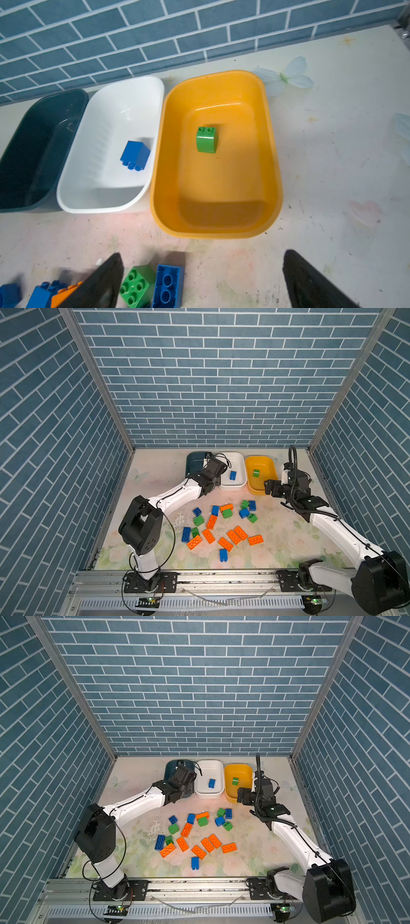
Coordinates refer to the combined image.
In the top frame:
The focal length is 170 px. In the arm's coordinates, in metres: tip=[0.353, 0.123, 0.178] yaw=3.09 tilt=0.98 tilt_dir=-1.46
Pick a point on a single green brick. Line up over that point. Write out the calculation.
Single green brick: at (206, 140)
Where the gripper would land: (229, 260)
Error right in the image ~ -0.020 m
Error up in the image ~ 0.168 m
Image right, in the arm's axes = (cos(yaw), sin(yaw)) = (cos(3.09), sin(3.09)) = (-0.999, 0.052)
Image up, in the arm's axes = (-sin(yaw), cos(yaw)) = (-0.052, -0.999)
Move = error right * image right + error up * image up = -0.020 * (-0.999, 0.052) + 0.168 * (-0.052, -0.999) = (0.011, -0.169) m
Target = tip + move = (0.353, 0.123) + (0.011, -0.169) = (0.364, -0.046) m
Length of the move = sqrt(0.011**2 + (-0.169)**2) = 0.169 m
Lined up before moving (within 0.02 m)? 0.169 >= 0.02, so no
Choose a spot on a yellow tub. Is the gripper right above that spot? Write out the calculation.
Yellow tub: at (273, 160)
Where the gripper would land: (229, 260)
Error right in the image ~ 0.069 m
Error up in the image ~ 0.101 m
Image right, in the arm's axes = (cos(yaw), sin(yaw)) = (cos(3.09), sin(3.09)) = (-0.999, 0.052)
Image up, in the arm's axes = (-sin(yaw), cos(yaw)) = (-0.052, -0.999)
Move = error right * image right + error up * image up = 0.069 * (-0.999, 0.052) + 0.101 * (-0.052, -0.999) = (-0.074, -0.097) m
Target = tip + move = (0.353, 0.123) + (-0.074, -0.097) = (0.279, 0.026) m
Length of the move = sqrt((-0.074)**2 + (-0.097)**2) = 0.122 m
Lined up (within 0.02 m)? 0.122 >= 0.02, so no
